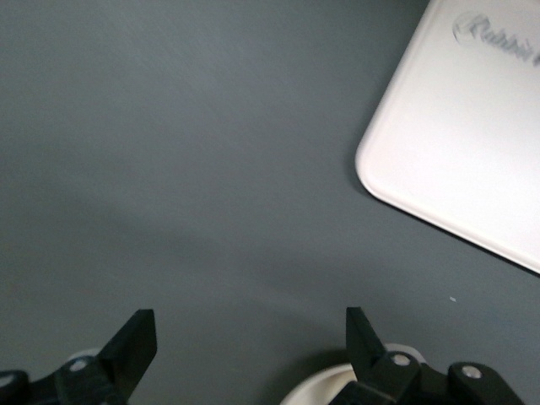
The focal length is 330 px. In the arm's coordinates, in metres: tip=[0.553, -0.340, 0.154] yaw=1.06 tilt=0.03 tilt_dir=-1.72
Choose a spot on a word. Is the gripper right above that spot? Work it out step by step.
Word: pixel (497, 38)
Where the gripper would land: (267, 253)
Error right in the image ≈ 0.208 m
Error up in the image ≈ 0.194 m
Image right, in the arm's axes = (cos(yaw), sin(yaw)) = (cos(1.06), sin(1.06)) = (0.489, 0.872)
Image up, in the arm's axes = (-sin(yaw), cos(yaw)) = (-0.872, 0.489)
Move = error right · image right + error up · image up = 0.208 · (0.489, 0.872) + 0.194 · (-0.872, 0.489) = (-0.067, 0.276) m
Goal = tip + move = (0.553, -0.340) + (-0.067, 0.276) = (0.486, -0.064) m
Distance to move = √((-0.067)² + 0.276²) = 0.284 m
Lined up (within 0.02 m)? 0.284 ≥ 0.02, so no
